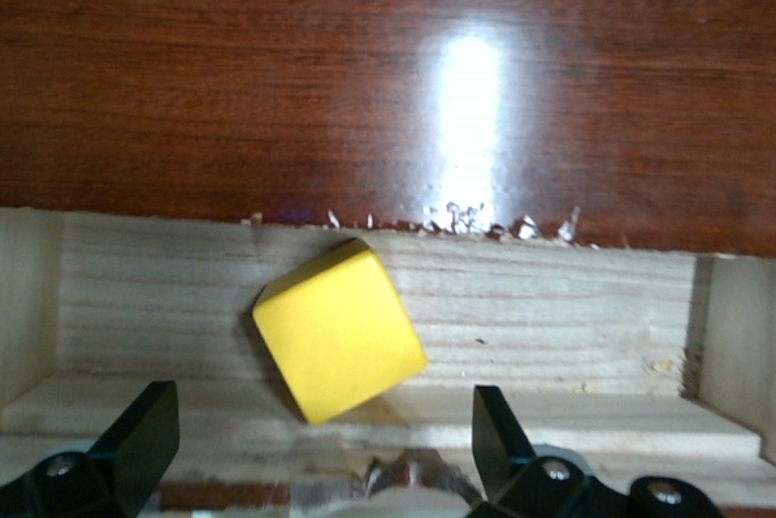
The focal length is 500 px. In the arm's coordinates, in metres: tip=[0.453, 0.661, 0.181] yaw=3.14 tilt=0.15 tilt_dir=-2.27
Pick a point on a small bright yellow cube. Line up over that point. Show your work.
Small bright yellow cube: at (338, 329)
Going straight down, the gripper lands at: (328, 380)
Error right in the picture: about 0.004 m
Error up in the picture: about 0.018 m
Picture right, in the arm's axes = (cos(yaw), sin(yaw)) = (cos(3.14), sin(3.14)) = (-1.000, 0.002)
Picture up, in the arm's axes = (-sin(yaw), cos(yaw)) = (-0.002, -1.000)
Move = error right * picture right + error up * picture up = 0.004 * (-1.000, 0.002) + 0.018 * (-0.002, -1.000) = (-0.004, -0.018) m
Target = tip + move = (0.453, 0.661) + (-0.004, -0.018) = (0.449, 0.643) m
Length of the move = sqrt((-0.004)^2 + (-0.018)^2) = 0.018 m
Lined up to begin with (within 0.02 m)? 0.018 < 0.02, so yes
